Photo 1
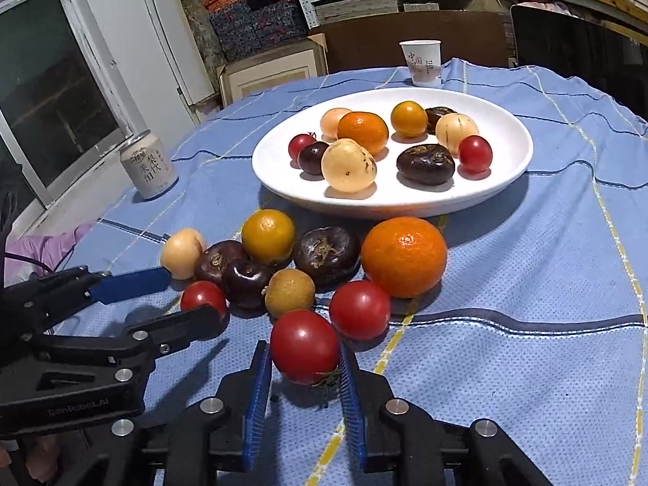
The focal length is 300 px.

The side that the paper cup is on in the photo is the right.
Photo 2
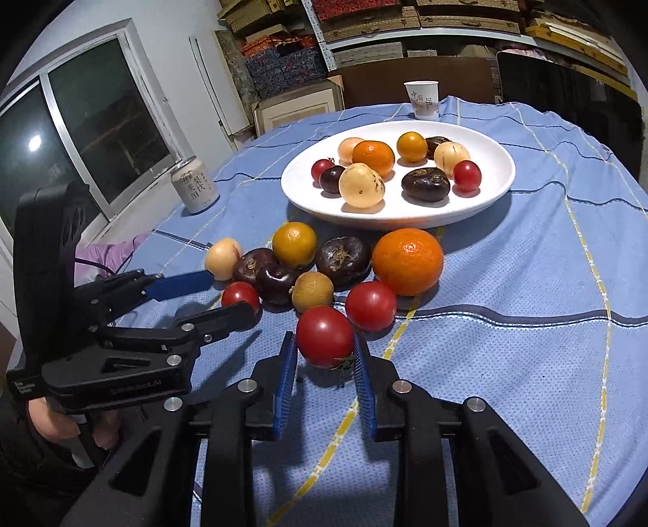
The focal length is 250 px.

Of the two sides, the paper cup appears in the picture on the right.
